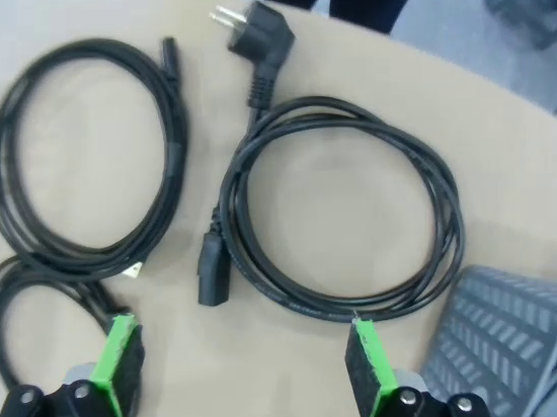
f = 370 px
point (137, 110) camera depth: 23.4 centimetres.
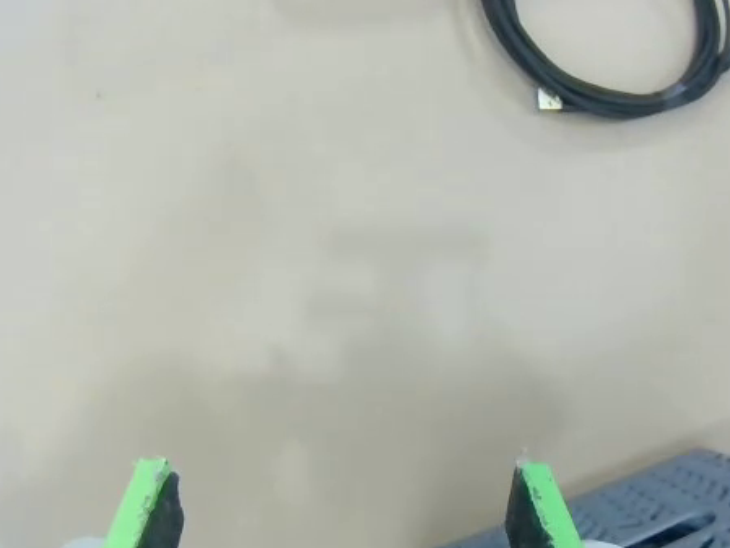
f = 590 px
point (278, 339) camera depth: 30.7 centimetres.
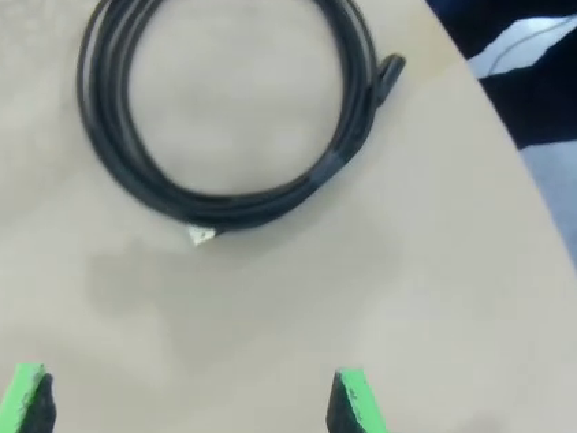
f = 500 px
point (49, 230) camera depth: 26.5 centimetres.
